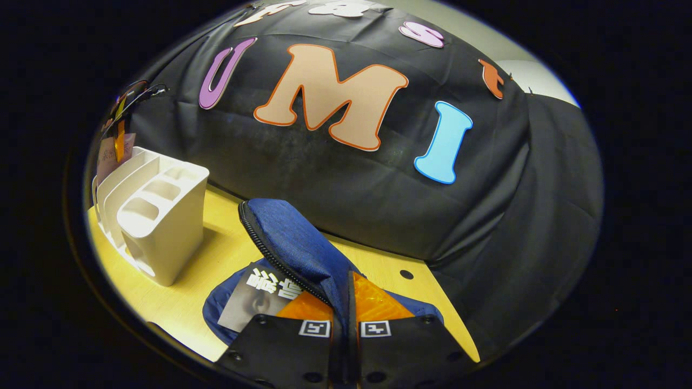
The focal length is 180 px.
1. How much distance separates the camera from the spot at pixel (433, 284), in millimetres?
490
2. How much distance separates the camera from the spot at pixel (334, 204), in millimetres?
517
3. How much distance separates the camera from the spot at pixel (304, 116), in millimetres?
399
4. How much distance separates the camera from the spot at pixel (393, 281), in millimetres?
459
5. How much distance separates the camera from the spot at pixel (400, 223), in millimetres?
541
6. How much distance separates the camera from the spot at pixel (246, 151), in millimetres?
442
